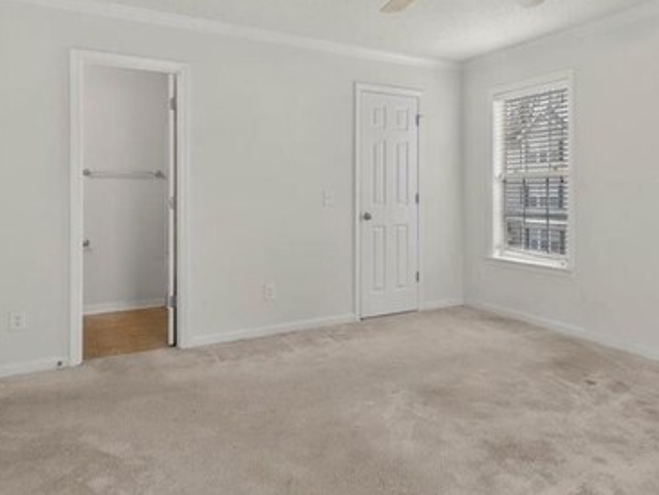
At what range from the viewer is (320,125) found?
185 inches

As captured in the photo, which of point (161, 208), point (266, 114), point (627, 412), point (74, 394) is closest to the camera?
point (627, 412)

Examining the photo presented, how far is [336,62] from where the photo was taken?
4724 millimetres

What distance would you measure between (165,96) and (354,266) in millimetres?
2817

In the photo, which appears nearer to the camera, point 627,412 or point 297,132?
point 627,412

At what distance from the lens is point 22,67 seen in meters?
3.75

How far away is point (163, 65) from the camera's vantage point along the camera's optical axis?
4.13m

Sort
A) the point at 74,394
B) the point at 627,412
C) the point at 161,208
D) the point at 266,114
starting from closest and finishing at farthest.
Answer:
the point at 627,412 → the point at 74,394 → the point at 266,114 → the point at 161,208

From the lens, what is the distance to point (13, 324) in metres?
3.85

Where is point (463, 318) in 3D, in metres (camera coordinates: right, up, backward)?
(1.23, -0.64, -4.94)

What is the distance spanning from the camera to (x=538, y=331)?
173 inches

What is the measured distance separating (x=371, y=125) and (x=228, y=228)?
5.16 feet

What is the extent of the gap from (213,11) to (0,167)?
5.59ft

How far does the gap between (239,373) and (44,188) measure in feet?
5.74

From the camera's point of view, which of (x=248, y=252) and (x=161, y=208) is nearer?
(x=248, y=252)

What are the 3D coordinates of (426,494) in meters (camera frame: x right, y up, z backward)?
(0.38, -0.94, -2.15)

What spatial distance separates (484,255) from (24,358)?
12.2ft

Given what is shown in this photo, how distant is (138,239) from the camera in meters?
6.00

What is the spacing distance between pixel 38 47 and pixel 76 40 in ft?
0.75

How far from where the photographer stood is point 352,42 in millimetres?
4603

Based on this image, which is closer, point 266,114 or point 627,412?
point 627,412

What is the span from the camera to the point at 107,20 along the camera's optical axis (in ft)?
13.0

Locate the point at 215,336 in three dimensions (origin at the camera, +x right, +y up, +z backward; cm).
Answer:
(-84, -67, -442)
